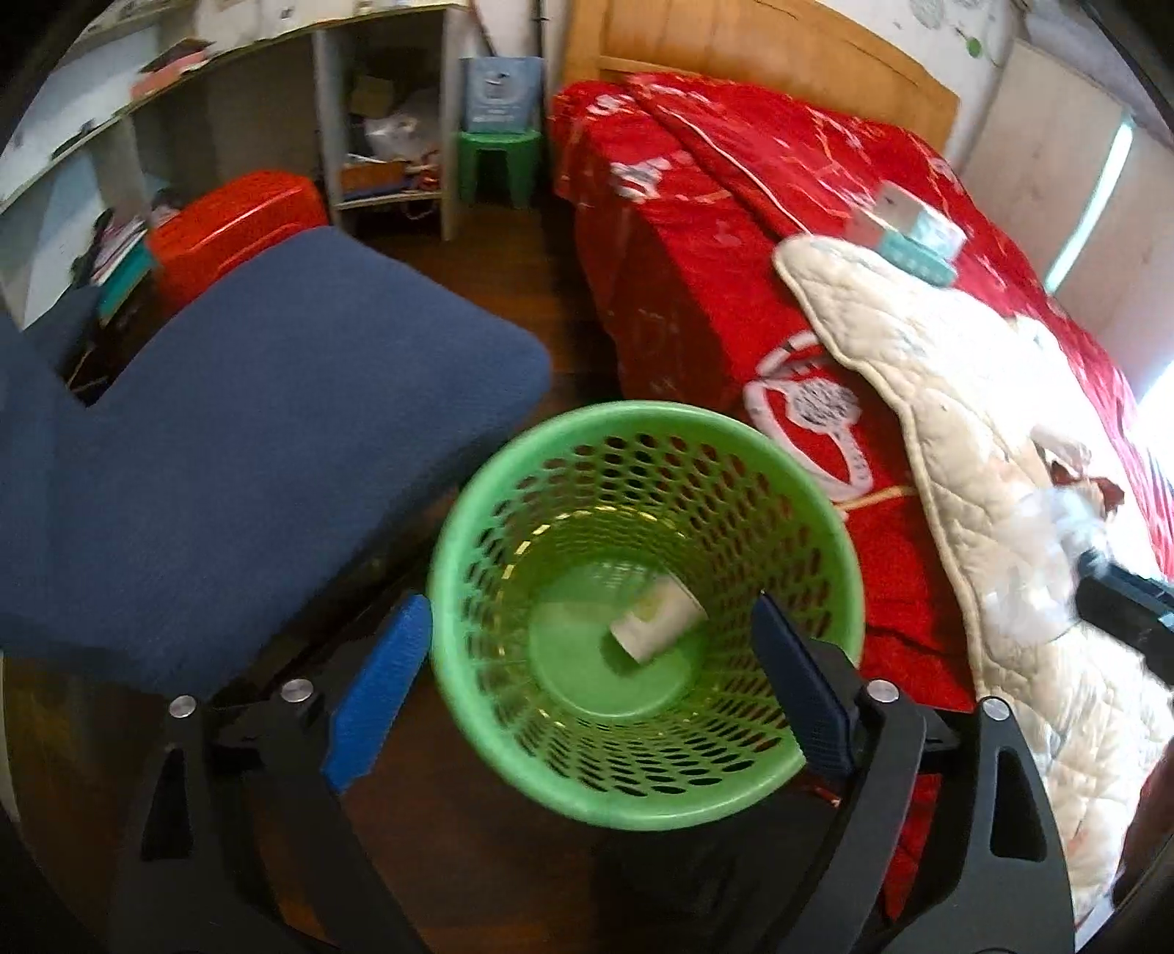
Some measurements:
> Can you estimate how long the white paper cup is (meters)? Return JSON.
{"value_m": 0.084}
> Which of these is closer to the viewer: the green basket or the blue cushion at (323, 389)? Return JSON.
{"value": "blue cushion"}
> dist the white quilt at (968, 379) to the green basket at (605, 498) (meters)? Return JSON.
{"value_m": 0.349}
